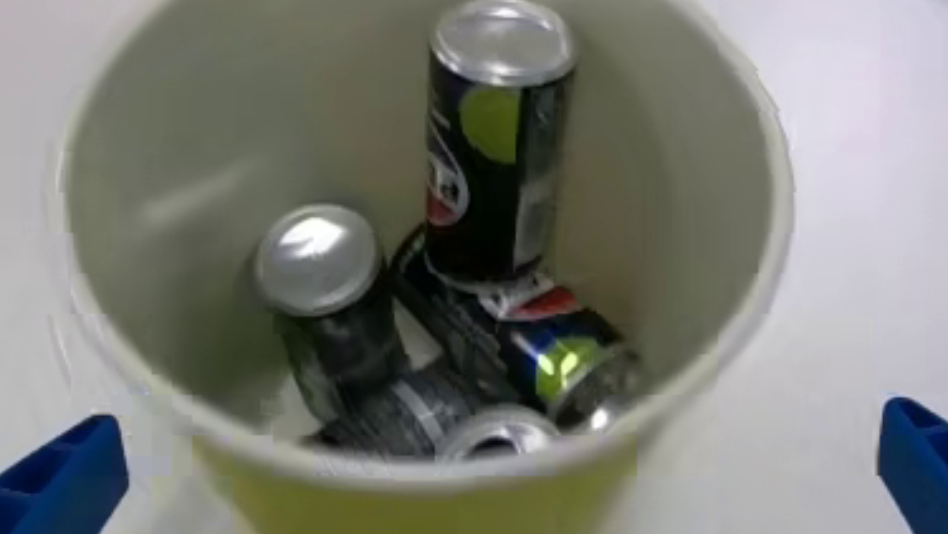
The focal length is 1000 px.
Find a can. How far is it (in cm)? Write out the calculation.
Location: (501, 87)
Opposite edges: (427, 138), (561, 143)
Size in the image = √((561 - 427)² + (143 - 138)²) = 134 px
Actual size ≈ 4.7 cm
Distance from the camera = focal length · actual size / size in the image = 1000 · 4.7 / 134 = 35.1 cm
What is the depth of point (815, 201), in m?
0.570
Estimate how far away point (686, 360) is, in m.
0.308
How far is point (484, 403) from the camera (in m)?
0.368
